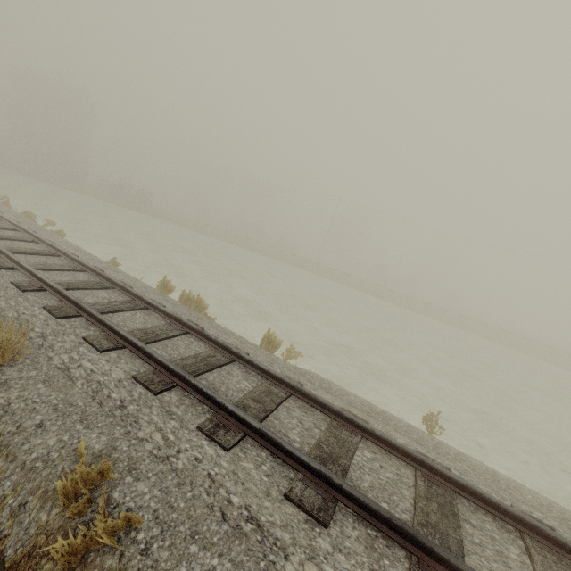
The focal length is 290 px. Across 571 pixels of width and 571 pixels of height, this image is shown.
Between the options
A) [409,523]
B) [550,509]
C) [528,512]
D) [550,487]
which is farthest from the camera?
[550,487]

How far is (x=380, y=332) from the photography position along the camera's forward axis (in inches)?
720

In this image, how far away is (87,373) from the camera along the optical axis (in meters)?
4.33

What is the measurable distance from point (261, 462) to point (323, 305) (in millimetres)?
17350

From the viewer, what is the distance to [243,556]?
8.95ft

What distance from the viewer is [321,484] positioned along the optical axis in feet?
11.7

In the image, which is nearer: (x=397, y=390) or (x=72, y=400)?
(x=72, y=400)

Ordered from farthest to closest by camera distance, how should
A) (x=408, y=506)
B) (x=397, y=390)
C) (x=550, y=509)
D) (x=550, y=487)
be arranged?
1. (x=397, y=390)
2. (x=550, y=487)
3. (x=550, y=509)
4. (x=408, y=506)

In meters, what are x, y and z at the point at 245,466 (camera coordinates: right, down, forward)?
(-0.49, 2.25, 3.55)

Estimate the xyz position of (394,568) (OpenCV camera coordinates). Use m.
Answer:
(1.12, 2.90, 2.92)

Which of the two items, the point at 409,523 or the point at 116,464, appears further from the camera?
the point at 409,523

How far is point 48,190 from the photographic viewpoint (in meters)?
32.3

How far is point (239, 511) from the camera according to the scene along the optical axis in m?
3.06

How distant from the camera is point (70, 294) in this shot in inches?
237

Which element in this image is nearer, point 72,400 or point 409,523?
point 409,523

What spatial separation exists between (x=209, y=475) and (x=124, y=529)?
0.91 metres

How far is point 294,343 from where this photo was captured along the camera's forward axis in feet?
38.7

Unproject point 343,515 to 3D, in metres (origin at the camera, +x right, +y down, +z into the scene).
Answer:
(0.67, 2.67, 3.32)

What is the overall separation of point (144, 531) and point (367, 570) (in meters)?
2.19
